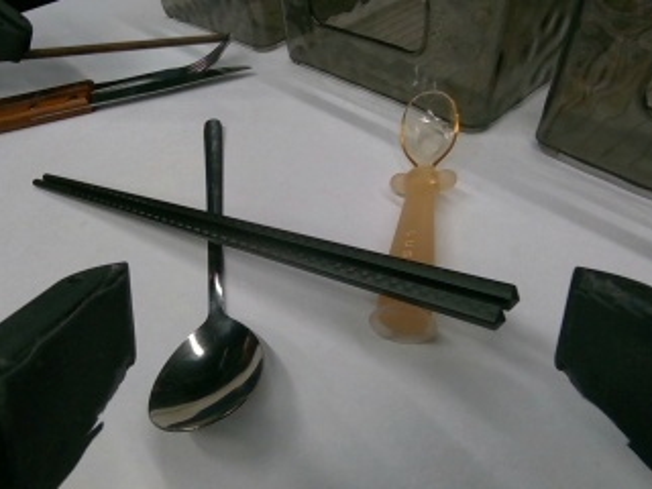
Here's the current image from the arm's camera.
The spot at pixel (514, 269) is how far from the spot at pixel (27, 263)?
A) 20.5 cm B) 37.9 cm
-> A)
The spot at pixel (214, 386) is how far from the spot at pixel (530, 233)?
A) 13.0 cm B) 3.2 cm C) 6.5 cm D) 26.0 cm
-> A)
The spot at pixel (418, 243) is how far from the spot at pixel (94, 449)?
A) 8.0 cm B) 12.5 cm
-> B)
i need the depth for the spot at pixel (418, 243)
A) 73.6 cm B) 34.2 cm C) 15.9 cm
-> C)
Can you tell me which is farther away, the spot at pixel (27, 263) or the spot at pixel (94, 449)?
A) the spot at pixel (94, 449) B) the spot at pixel (27, 263)
-> B)
Taking the spot at pixel (536, 369) as the closer one, how much farther is the spot at pixel (514, 269)?
A) 2.6 cm B) 1.4 cm
-> A)
